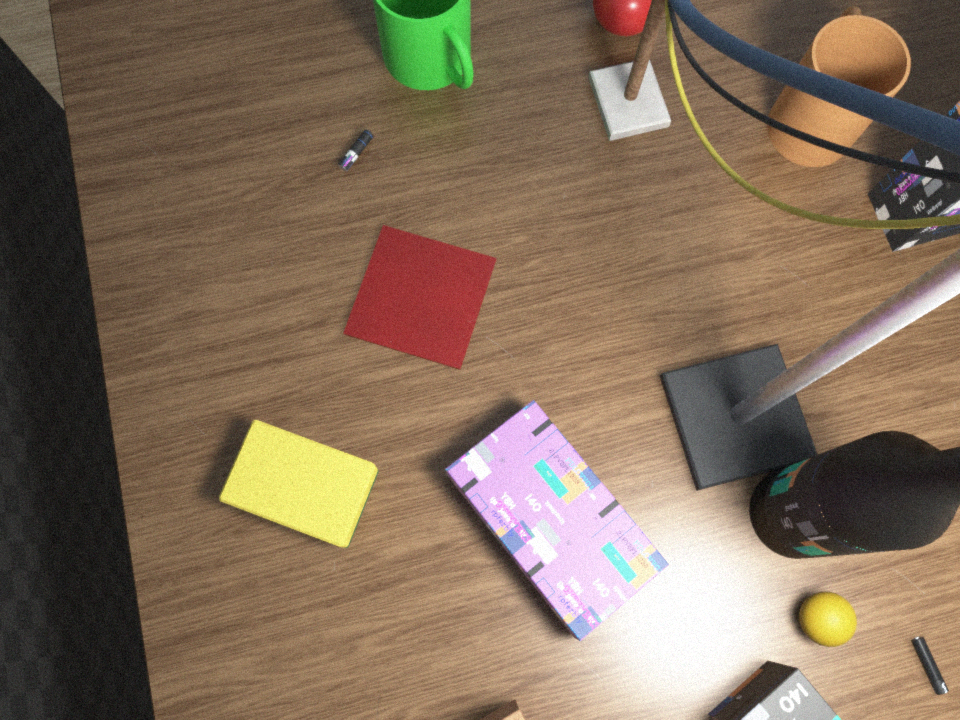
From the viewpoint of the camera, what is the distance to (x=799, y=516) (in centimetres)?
62.0

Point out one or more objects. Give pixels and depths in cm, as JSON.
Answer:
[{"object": "box", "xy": [556, 520], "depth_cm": 68.7}, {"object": "mug", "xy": [426, 42], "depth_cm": 75.9}]

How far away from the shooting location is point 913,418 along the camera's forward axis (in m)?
0.751

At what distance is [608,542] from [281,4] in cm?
60.9

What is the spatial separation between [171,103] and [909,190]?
68.2 cm

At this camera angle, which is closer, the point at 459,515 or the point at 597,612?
the point at 597,612

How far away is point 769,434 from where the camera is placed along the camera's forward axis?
2.400 ft

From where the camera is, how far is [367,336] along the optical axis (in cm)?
76.4

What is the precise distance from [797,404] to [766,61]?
12.68 inches

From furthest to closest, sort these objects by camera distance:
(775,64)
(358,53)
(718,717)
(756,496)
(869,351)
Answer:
(358,53)
(869,351)
(756,496)
(718,717)
(775,64)

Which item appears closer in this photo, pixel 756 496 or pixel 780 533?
pixel 780 533

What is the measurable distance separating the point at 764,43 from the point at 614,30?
0.154 meters

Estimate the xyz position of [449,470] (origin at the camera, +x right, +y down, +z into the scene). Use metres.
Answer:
(-0.025, 0.090, 0.697)

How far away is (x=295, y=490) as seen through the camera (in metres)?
0.702

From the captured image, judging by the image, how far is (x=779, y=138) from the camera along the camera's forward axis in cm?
80.3

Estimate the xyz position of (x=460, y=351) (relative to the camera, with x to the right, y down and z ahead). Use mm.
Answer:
(-17, -8, 761)

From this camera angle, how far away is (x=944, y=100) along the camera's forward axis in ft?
2.727

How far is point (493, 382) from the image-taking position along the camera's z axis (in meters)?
0.757
